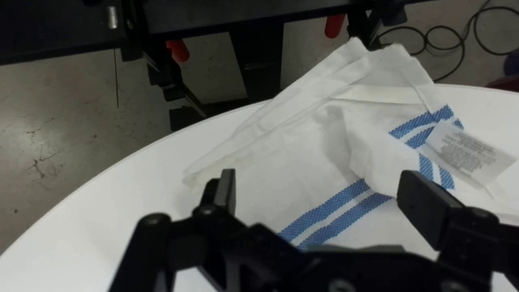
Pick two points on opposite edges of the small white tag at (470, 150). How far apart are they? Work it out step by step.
True span ≈ 2.7 cm
Edge pixels: (460, 171), (477, 138)
Apparent span = √((477 − 460)² + (171 − 138)²) = 37 px
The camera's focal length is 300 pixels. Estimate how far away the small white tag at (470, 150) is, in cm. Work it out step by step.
Distance from the camera = focal length × true span ÷ apparent span = 300 × 2.7 ÷ 37 = 21.9 cm
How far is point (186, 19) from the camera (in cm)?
26.2
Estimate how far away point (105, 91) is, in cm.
107.5
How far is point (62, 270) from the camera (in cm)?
24.3
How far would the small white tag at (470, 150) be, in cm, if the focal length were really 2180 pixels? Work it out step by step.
Distance from the camera = focal length × true span ÷ apparent span = 2180 × 2.7 ÷ 37 = 159.1 cm
